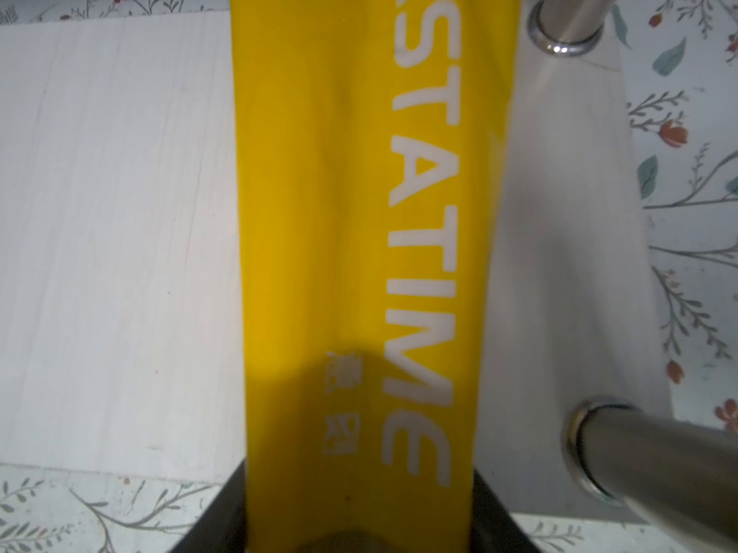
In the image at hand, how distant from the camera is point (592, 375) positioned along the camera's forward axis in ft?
0.361

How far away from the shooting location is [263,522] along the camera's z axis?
0.210 ft

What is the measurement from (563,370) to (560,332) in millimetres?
12

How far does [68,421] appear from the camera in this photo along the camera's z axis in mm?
118

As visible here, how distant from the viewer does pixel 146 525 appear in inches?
6.67

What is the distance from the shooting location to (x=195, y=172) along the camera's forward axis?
13.3 cm

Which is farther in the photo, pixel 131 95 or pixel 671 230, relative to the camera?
pixel 671 230

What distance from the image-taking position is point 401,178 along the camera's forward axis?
7.2 centimetres

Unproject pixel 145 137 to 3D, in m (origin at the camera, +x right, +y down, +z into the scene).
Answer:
(-0.103, -0.060, 0.137)

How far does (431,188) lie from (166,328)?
4.51 inches

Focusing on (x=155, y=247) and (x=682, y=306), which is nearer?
(x=155, y=247)

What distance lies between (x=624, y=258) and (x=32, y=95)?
272mm

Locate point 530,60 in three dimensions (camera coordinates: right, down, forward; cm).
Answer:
(6.9, -8.6, 13.3)

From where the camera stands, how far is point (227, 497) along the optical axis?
0.218ft

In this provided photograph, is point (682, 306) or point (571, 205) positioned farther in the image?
point (682, 306)

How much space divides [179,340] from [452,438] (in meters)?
0.109

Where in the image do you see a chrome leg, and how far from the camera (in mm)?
(649,455), 83 mm

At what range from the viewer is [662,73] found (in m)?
0.196
